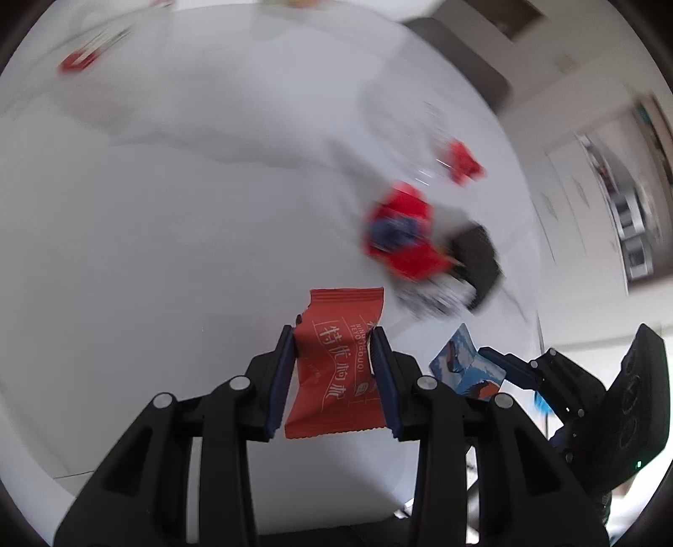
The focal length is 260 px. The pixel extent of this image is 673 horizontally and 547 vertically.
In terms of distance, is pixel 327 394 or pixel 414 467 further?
pixel 414 467

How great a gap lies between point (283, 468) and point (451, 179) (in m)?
0.410

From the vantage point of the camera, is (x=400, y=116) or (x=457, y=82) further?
(x=457, y=82)

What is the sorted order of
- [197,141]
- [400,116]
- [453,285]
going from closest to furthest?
[197,141] < [453,285] < [400,116]

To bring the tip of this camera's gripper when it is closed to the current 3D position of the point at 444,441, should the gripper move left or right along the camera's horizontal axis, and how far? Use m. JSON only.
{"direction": "right", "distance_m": 0.028}

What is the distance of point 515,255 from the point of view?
37.7cm

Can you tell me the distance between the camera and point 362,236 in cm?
24.8

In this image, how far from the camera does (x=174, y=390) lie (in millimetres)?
155

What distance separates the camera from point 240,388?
0.230 feet

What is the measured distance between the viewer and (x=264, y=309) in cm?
19.7

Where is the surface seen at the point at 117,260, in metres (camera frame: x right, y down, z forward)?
(-0.171, -0.011, 0.155)

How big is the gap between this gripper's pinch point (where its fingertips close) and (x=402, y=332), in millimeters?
135

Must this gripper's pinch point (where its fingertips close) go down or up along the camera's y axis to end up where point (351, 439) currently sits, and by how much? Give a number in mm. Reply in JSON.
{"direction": "down", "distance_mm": 114}

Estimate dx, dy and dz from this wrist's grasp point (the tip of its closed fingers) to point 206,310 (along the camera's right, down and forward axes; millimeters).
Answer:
(-95, -7, 49)

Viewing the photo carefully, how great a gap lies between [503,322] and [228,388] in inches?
15.19

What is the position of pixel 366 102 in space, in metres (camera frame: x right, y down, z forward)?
(0.050, -0.243, 0.306)

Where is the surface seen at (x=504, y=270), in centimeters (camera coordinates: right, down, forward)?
(27.7, -0.6, 34.8)

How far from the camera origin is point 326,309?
0.341 feet

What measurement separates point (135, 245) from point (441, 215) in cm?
33.5

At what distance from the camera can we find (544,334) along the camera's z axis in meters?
1.663

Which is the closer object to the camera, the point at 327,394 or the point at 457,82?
the point at 327,394

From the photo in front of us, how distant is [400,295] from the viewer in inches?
9.92

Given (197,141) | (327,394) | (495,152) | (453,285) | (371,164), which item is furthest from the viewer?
(495,152)

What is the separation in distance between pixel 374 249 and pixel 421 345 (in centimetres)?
10.9

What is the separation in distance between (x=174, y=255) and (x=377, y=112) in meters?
0.312

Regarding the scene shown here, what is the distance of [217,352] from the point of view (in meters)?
0.176

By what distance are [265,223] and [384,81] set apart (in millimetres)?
341
